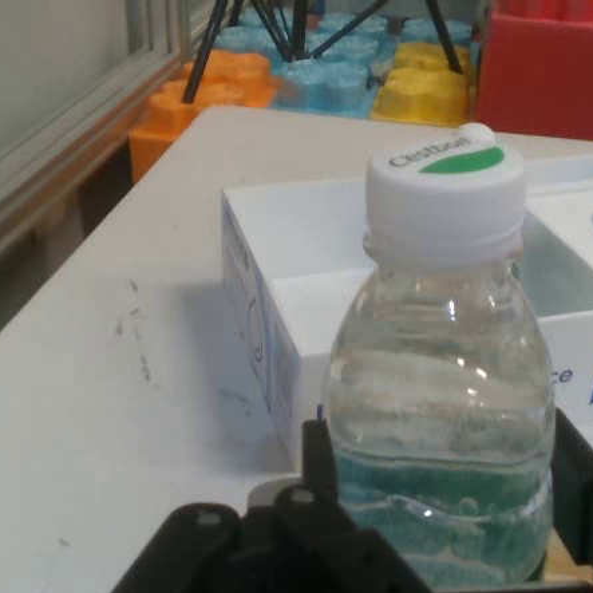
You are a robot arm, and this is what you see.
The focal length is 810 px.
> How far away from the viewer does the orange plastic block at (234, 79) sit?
115.4 cm
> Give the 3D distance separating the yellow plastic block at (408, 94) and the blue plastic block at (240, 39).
32.4 cm
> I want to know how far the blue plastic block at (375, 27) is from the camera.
140.0 cm
